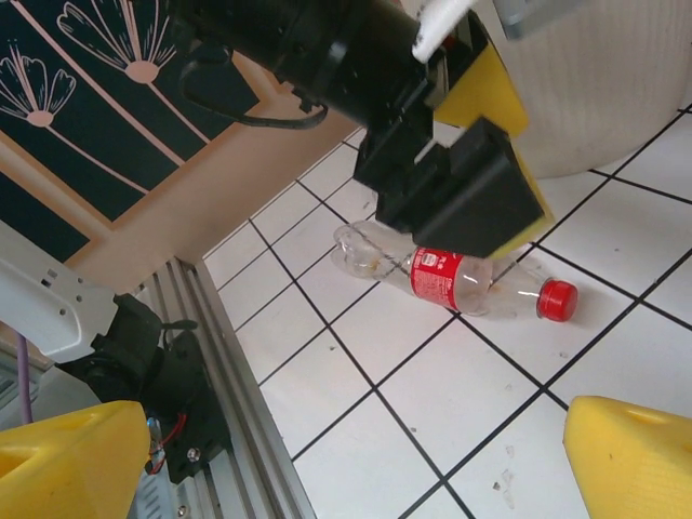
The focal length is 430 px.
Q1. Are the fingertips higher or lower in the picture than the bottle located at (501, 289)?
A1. Lower

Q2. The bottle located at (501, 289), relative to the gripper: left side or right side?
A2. Right

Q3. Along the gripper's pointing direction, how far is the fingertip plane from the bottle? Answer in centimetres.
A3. About 27 centimeters

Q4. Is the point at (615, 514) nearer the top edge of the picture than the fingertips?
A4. No

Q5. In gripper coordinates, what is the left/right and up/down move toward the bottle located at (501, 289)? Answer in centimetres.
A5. 14 centimeters right and 12 centimeters down

